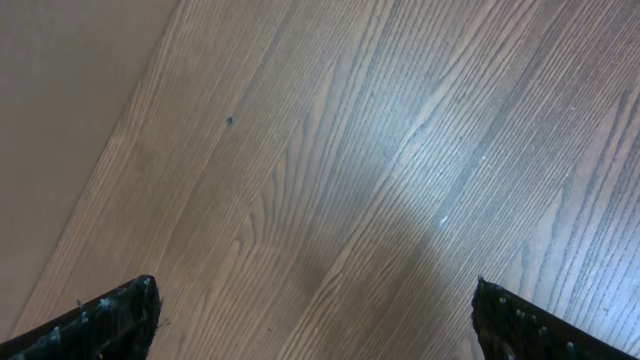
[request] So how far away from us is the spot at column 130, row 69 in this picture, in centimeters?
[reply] 46.1 cm
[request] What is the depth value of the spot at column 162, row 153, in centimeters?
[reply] 46.0 cm
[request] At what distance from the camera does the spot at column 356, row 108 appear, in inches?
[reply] 15.4 in
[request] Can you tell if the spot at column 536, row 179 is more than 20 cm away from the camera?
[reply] yep
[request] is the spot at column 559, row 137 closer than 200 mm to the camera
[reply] nope
